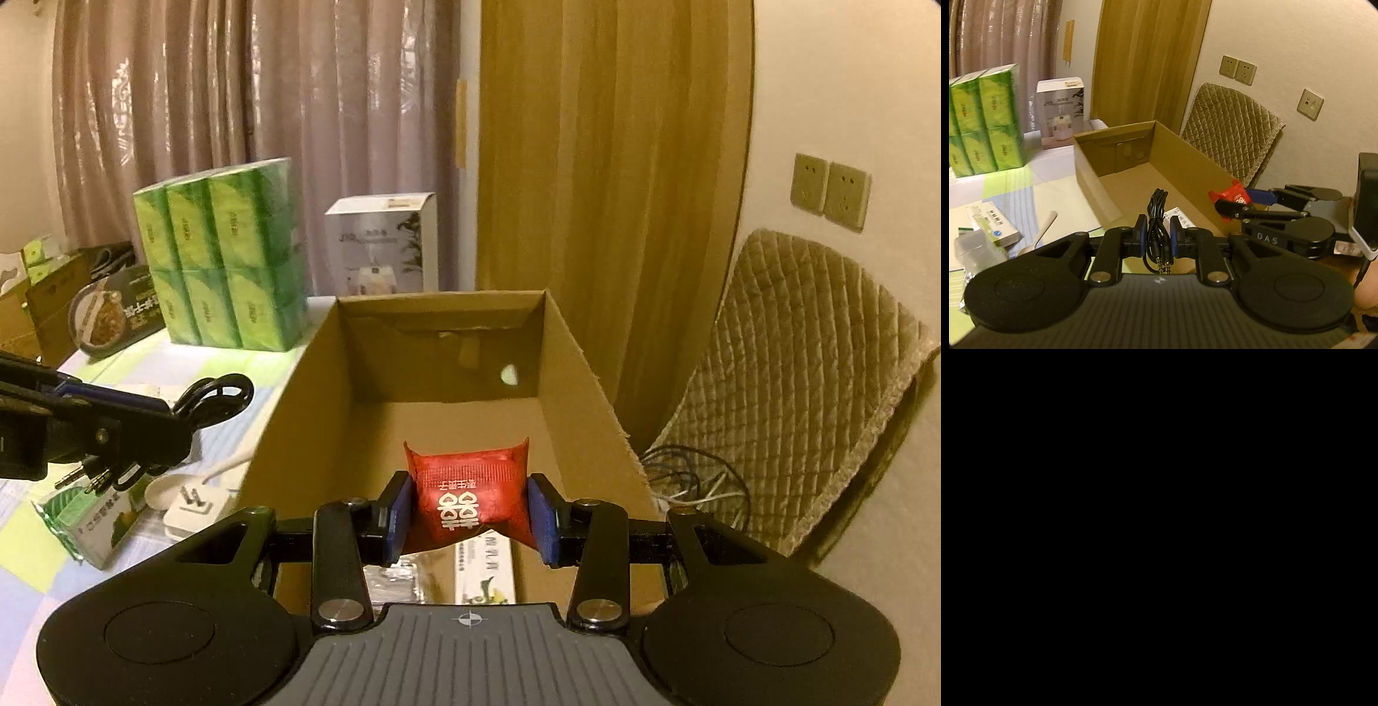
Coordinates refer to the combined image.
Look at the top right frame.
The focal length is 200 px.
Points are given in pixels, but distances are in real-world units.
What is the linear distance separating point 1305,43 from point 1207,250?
2.515ft

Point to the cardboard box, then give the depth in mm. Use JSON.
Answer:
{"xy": [1179, 164], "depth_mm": 454}

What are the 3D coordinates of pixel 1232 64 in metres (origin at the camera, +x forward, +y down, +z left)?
(0.709, -0.446, -0.302)

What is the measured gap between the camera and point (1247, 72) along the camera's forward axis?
0.673 meters

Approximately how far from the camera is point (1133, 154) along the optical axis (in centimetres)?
49.7

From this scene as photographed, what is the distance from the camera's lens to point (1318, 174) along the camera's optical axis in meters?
0.557

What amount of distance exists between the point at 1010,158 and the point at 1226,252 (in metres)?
0.529

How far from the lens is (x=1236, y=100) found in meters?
0.707

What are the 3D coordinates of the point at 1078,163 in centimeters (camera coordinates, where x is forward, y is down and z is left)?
(37.3, -1.6, 16.2)

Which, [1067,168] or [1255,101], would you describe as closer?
[1067,168]

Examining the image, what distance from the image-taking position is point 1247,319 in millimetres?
40

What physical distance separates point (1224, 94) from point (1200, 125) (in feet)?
0.582

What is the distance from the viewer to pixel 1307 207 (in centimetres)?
17.8

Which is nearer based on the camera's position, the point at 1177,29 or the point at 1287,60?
the point at 1287,60

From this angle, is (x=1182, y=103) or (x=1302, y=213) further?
(x=1182, y=103)

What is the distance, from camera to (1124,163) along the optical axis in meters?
0.495

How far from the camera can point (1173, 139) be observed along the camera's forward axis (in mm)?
447

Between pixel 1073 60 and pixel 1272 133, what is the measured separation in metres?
0.897
